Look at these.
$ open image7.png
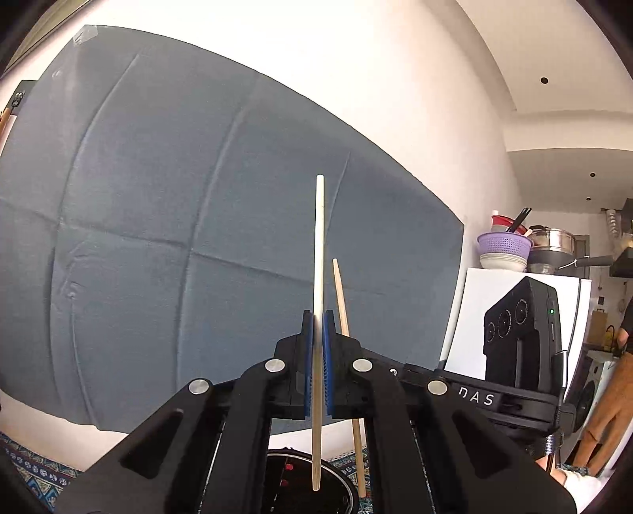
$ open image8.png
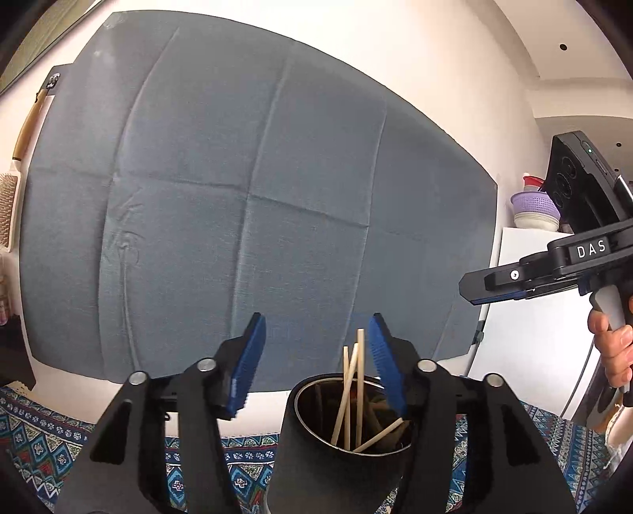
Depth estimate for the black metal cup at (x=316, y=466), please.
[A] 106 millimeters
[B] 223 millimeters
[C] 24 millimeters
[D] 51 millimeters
A
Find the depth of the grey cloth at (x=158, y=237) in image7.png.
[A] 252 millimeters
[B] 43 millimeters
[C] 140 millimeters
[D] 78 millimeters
A
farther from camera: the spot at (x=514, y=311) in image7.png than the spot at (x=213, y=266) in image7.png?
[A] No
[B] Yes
A
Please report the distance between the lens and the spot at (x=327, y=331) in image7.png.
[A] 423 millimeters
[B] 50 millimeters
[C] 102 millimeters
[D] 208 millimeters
C
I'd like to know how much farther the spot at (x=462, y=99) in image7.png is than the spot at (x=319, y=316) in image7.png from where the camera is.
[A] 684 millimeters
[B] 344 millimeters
A
